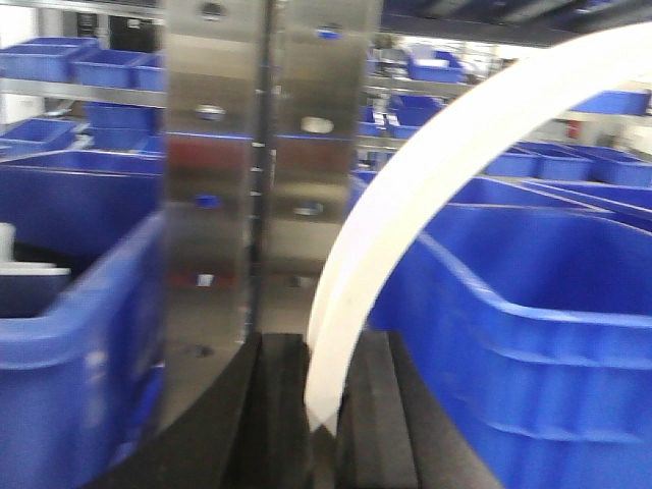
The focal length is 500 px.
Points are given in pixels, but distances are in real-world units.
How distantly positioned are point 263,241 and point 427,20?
2.771 feet

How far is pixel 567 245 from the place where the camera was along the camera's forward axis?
703 millimetres

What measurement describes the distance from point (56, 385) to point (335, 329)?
0.599 ft

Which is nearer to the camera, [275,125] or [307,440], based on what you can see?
[307,440]

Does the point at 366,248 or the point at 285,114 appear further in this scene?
the point at 285,114

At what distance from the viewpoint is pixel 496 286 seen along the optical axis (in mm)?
717

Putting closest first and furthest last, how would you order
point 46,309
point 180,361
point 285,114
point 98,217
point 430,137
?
point 430,137 → point 46,309 → point 285,114 → point 180,361 → point 98,217

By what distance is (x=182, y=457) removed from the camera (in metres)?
0.072

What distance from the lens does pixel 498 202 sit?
102.6cm

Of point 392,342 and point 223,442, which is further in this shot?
point 392,342

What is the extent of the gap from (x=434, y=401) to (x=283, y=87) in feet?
0.676

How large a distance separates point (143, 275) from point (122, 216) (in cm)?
39.3

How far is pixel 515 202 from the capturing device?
0.973 m

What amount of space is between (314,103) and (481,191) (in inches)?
34.64

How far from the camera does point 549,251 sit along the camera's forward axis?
706 millimetres

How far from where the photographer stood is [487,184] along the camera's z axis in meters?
1.058

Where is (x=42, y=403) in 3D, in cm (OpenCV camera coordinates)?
(-12.0, 8.0, 22.3)

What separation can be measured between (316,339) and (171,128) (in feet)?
0.629

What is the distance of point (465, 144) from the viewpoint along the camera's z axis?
90mm

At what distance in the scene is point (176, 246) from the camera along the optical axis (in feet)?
0.915

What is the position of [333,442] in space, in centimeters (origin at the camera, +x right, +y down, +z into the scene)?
(0.3, 4.0, 9.3)

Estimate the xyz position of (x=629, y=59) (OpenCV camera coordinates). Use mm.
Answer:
(57, -30, 92)

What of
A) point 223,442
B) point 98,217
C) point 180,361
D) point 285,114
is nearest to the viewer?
point 223,442
